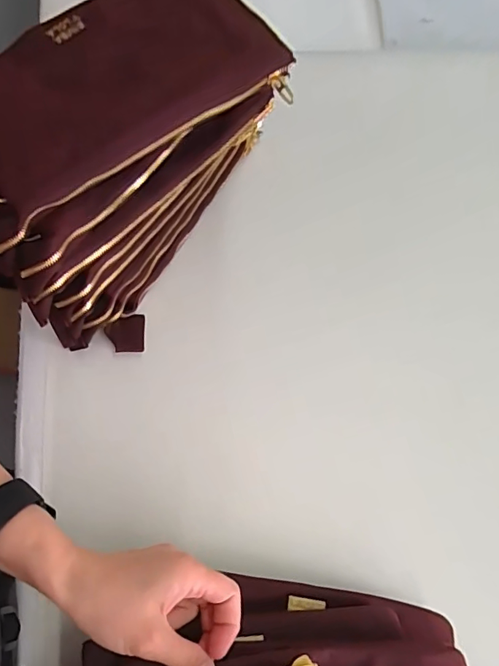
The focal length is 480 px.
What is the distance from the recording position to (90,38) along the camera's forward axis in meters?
0.379

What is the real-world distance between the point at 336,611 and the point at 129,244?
0.320 m

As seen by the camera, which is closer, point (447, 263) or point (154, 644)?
point (154, 644)

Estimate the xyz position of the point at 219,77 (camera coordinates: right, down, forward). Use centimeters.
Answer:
(-2.8, -16.9, 37.0)

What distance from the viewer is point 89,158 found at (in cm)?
32.2

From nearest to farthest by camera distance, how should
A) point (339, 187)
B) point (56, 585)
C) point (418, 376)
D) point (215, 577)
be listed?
1. point (56, 585)
2. point (215, 577)
3. point (418, 376)
4. point (339, 187)

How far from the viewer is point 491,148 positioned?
697 mm

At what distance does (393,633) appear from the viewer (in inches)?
13.09

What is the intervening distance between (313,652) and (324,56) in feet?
1.887

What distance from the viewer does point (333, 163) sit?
2.190 ft

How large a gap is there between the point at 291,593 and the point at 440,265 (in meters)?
0.453

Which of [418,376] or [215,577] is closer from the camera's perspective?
[215,577]

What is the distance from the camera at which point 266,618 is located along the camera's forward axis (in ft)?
1.068

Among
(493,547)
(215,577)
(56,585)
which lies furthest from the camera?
(493,547)

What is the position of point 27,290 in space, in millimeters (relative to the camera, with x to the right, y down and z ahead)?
(-166, -29, 338)

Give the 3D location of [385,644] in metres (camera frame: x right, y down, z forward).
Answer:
(0.091, 0.215, 0.321)

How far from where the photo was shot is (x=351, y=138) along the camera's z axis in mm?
663

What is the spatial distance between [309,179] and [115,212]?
13.84 inches

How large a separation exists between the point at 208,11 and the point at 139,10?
0.164 ft

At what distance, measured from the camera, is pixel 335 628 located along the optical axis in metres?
0.330

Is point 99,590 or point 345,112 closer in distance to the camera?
point 99,590

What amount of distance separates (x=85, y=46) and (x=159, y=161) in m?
0.098

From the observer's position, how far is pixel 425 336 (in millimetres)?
630
